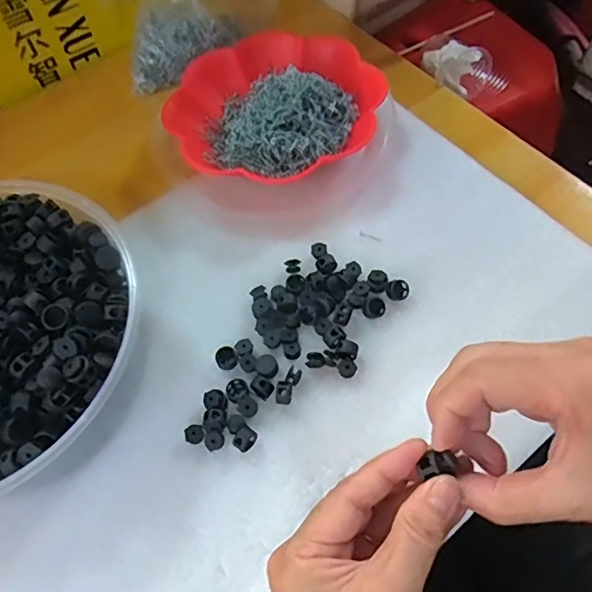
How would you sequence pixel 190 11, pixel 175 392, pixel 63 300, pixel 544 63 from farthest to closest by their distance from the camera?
1. pixel 544 63
2. pixel 190 11
3. pixel 175 392
4. pixel 63 300

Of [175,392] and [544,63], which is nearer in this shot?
[175,392]

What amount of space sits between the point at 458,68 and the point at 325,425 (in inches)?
17.64

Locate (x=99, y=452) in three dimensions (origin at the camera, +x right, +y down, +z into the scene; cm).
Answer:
(-15.3, 12.1, 41.5)

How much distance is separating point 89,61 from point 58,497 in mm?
524

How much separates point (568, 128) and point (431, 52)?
59.6cm

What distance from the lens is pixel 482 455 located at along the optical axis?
0.858ft

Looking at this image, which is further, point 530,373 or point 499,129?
point 499,129

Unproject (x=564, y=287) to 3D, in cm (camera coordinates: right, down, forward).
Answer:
(22.9, -0.7, 45.5)

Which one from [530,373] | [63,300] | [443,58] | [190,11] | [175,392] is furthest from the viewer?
[443,58]

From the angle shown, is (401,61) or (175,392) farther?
(401,61)

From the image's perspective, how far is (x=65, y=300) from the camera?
0.38 metres

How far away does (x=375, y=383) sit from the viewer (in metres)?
0.43

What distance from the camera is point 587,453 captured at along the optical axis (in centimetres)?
22.2

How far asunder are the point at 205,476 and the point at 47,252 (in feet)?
0.68

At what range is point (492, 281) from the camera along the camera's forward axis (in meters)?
0.46

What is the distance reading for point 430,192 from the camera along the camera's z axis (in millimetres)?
511

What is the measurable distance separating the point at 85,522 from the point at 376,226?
342mm

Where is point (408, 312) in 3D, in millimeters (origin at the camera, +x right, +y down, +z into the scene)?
(95, 14, 453)

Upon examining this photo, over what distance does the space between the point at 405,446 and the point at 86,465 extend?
27.0 cm

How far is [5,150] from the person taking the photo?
657 mm

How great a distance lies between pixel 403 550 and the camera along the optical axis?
0.771 ft

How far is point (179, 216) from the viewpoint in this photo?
51.7 cm
